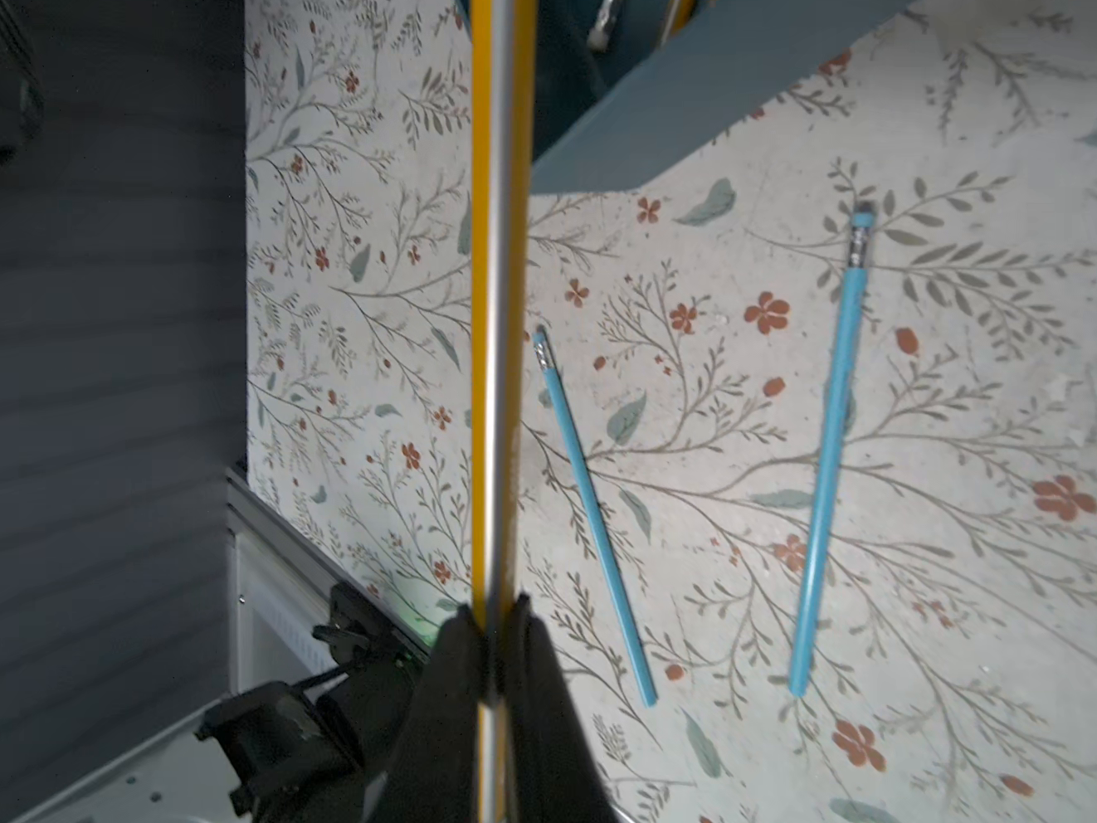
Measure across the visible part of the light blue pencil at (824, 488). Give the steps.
Physical size ≈ 19.0 cm
Endpoints: (795, 695), (864, 209)
Size in pixels = √((864 − 795)² + (695 − 209)²) = 491 px
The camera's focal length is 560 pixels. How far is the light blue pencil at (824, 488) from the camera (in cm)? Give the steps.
Distance = focal length × physical size / size in pixels = 560 × 19.0 / 491 = 21.7 cm
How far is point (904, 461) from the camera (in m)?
0.21
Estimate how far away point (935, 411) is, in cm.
19.9
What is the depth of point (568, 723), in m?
0.07
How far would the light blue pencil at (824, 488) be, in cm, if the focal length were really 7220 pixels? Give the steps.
Distance = focal length × physical size / size in pixels = 7220 × 19.0 / 491 = 279.4 cm
